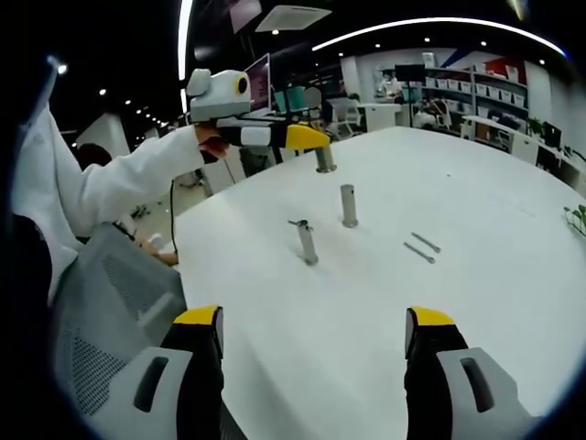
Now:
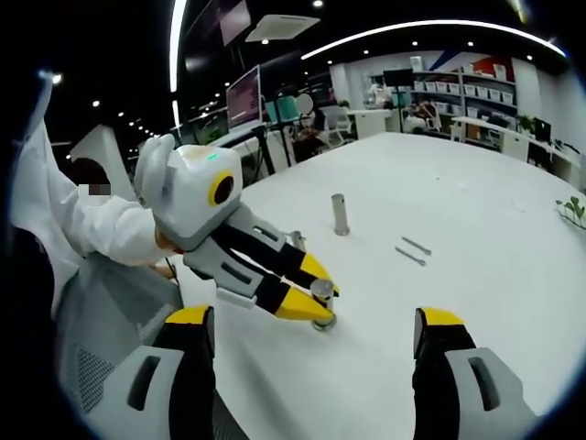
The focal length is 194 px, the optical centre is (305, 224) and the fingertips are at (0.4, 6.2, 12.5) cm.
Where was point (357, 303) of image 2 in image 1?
[362, 298]
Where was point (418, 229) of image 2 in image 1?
[428, 225]
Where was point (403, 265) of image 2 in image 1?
[411, 261]
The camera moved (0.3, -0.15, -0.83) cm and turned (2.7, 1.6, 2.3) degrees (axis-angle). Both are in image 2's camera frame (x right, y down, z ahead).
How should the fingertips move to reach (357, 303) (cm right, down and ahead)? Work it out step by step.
Match in image 1: (362, 298)
Lens distortion: small
Without the rotation = (362, 298) rotated by (-2.7, -1.6, -2.3) degrees = (360, 306)
Shift in x = 360 - 357 = 3 px, too small to triangulate
Estimated depth ≈ 20.1 cm
Right of the camera ≈ 5.9 cm
Down from the camera ≈ 9.0 cm
Offset = (right, down, depth) - fingertips = (5.9, 9.0, 20.1) - (0.4, 6.2, 12.5) = (5.5, 2.8, 7.6) cm
Would closing now pinch that exact spot? no
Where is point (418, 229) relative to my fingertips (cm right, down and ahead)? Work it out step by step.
Match in image 1: (428, 225)
Lens distortion: too large to triangulate
Estimated depth ≈ 27.7 cm
Right of the camera ≈ 18.5 cm
Down from the camera ≈ 0.9 cm
Offset = (right, down, depth) - fingertips = (18.5, 0.9, 27.7) - (0.4, 6.2, 12.5) = (18.1, -5.3, 15.2) cm
Would closing now pinch that exact spot? no
